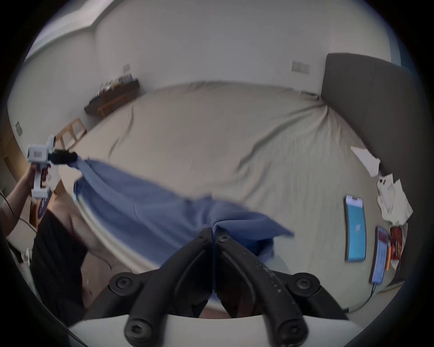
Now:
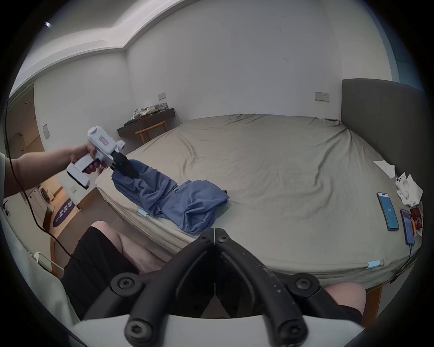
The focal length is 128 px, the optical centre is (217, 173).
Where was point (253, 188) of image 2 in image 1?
[155, 174]
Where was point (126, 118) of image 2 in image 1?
[91, 96]
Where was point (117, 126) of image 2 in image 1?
[84, 105]
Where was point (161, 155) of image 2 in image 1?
[106, 135]
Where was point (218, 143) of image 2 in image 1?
[157, 117]
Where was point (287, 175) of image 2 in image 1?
[203, 157]
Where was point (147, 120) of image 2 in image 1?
[109, 95]
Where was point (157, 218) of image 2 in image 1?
[82, 205]
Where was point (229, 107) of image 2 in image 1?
[193, 74]
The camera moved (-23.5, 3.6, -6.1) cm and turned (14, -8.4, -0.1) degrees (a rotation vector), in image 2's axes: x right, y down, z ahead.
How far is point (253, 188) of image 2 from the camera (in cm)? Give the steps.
Match in image 1: (155, 174)
Lens distortion: too large to triangulate
Estimated depth ≈ 39.5 cm
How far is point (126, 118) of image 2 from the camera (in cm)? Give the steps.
Match in image 1: (91, 96)
Lens distortion: too large to triangulate
Estimated depth ≈ 186.9 cm
